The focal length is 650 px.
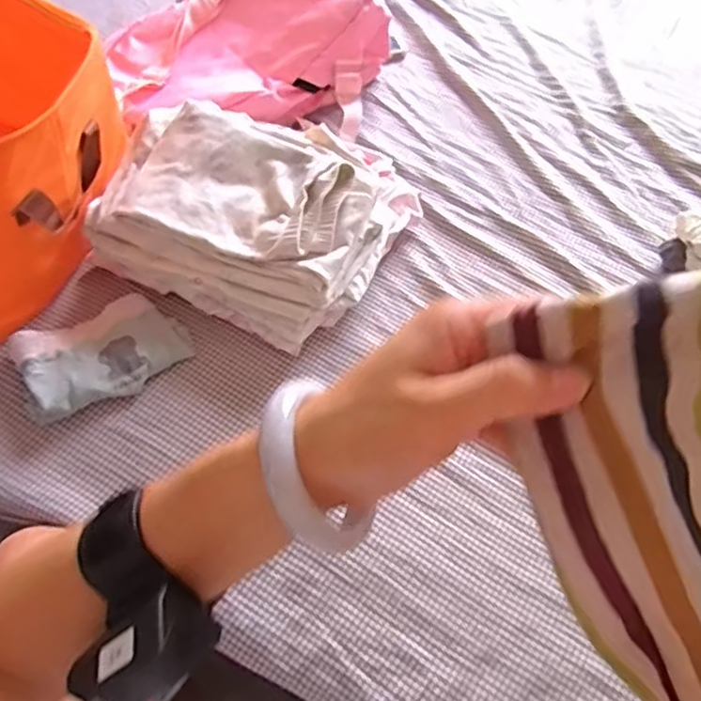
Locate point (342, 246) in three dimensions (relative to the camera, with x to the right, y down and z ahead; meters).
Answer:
(-0.008, -0.100, 0.629)

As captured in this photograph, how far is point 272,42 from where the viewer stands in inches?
32.45

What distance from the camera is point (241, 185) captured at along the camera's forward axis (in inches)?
25.53

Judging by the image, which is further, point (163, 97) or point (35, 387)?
point (163, 97)

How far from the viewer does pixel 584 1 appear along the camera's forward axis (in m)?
0.991

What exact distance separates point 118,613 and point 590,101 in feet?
2.845

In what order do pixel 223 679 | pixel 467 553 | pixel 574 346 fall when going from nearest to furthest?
pixel 574 346, pixel 467 553, pixel 223 679

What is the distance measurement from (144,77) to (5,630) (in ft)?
2.232

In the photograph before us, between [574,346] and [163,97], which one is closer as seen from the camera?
[574,346]

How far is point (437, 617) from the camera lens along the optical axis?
533mm

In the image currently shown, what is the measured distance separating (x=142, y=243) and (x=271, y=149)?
0.159 metres

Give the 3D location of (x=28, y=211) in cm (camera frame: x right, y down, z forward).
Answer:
(-27.6, -11.9, 56.2)

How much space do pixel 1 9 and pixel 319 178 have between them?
0.382 meters

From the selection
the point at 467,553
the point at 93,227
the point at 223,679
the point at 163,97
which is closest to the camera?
the point at 467,553

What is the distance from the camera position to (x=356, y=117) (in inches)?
31.80

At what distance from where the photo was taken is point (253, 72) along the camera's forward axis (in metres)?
0.808

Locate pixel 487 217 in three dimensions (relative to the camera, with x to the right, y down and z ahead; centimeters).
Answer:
(16.2, -15.7, 77.5)

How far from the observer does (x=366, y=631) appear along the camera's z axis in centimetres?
52.9

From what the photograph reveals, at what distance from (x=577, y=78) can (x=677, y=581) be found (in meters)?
0.845

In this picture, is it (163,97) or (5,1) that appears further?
(163,97)

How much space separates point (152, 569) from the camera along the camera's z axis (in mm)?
289

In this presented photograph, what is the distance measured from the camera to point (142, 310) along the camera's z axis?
2.122ft

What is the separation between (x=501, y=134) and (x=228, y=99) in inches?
13.73
